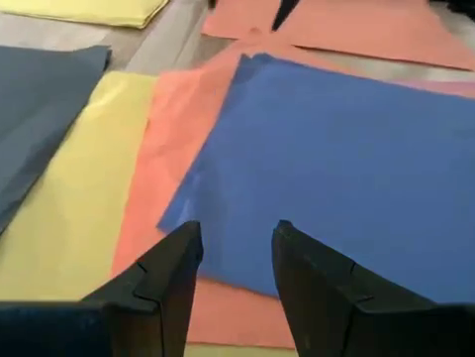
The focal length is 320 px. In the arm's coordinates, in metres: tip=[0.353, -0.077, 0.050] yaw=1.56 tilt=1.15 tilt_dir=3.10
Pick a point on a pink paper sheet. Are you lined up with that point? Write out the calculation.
Pink paper sheet: pixel (237, 317)
Going straight down, the gripper lands at: (215, 311)
Gap right in the picture ≈ 0.011 m
Gap up in the picture ≈ -0.003 m
Picture right, in the arm's axes = (cos(yaw), sin(yaw)) = (cos(1.56), sin(1.56)) = (0.011, 1.000)
Picture up, in the arm's axes = (-sin(yaw), cos(yaw)) = (-1.000, 0.011)
Move = gap right × picture right + gap up × picture up = 0.011 × (0.011, 1.000) + (-0.003) × (-1.000, 0.011) = (0.003, 0.011) m
Target = tip + move = (0.353, -0.077) + (0.003, 0.011) = (0.356, -0.066) m
Length of the move = √(0.003² + 0.011²) = 0.011 m
Lined up (within 0.02 m)? 0.011 < 0.02, so yes
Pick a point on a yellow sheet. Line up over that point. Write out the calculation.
Yellow sheet: pixel (47, 262)
Going straight down, the gripper lands at: (215, 311)
Gap right in the picture ≈ -0.085 m
Gap up in the picture ≈ 0.022 m
Picture right, in the arm's axes = (cos(yaw), sin(yaw)) = (cos(1.56), sin(1.56)) = (0.011, 1.000)
Picture up, in the arm's axes = (-sin(yaw), cos(yaw)) = (-1.000, 0.011)
Move = gap right × picture right + gap up × picture up = -0.085 × (0.011, 1.000) + 0.022 × (-1.000, 0.011) = (-0.023, -0.085) m
Target = tip + move = (0.353, -0.077) + (-0.023, -0.085) = (0.330, -0.162) m
Length of the move = √((-0.023)² + (-0.085)²) = 0.088 m
Lined up before the move (within 0.02 m)? 0.088 ≥ 0.02, so no
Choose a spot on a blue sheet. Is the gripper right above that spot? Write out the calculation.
Blue sheet: pixel (368, 159)
Going straight down, the gripper lands at: (215, 311)
Gap right in the picture ≈ 0.112 m
Gap up in the picture ≈ 0.109 m
Picture right, in the arm's axes = (cos(yaw), sin(yaw)) = (cos(1.56), sin(1.56)) = (0.011, 1.000)
Picture up, in the arm's axes = (-sin(yaw), cos(yaw)) = (-1.000, 0.011)
Move = gap right × picture right + gap up × picture up = 0.112 × (0.011, 1.000) + 0.109 × (-1.000, 0.011) = (-0.108, 0.113) m
Target = tip + move = (0.353, -0.077) + (-0.108, 0.113) = (0.245, 0.036) m
Length of the move = √((-0.108)² + 0.113²) = 0.156 m
Lined up (within 0.02 m)? 0.156 ≥ 0.02, so no
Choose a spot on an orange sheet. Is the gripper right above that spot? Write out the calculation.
Orange sheet: pixel (383, 29)
Going straight down, the gripper lands at: (215, 311)
Gap right in the picture ≈ 0.217 m
Gap up in the picture ≈ 0.348 m
Picture right, in the arm's axes = (cos(yaw), sin(yaw)) = (cos(1.56), sin(1.56)) = (0.011, 1.000)
Picture up, in the arm's axes = (-sin(yaw), cos(yaw)) = (-1.000, 0.011)
Move = gap right × picture right + gap up × picture up = 0.217 × (0.011, 1.000) + 0.348 × (-1.000, 0.011) = (-0.346, 0.221) m
Target = tip + move = (0.353, -0.077) + (-0.346, 0.221) = (0.007, 0.144) m
Length of the move = √((-0.346)² + 0.221²) = 0.411 m
Lined up (within 0.02 m)? 0.411 ≥ 0.02, so no
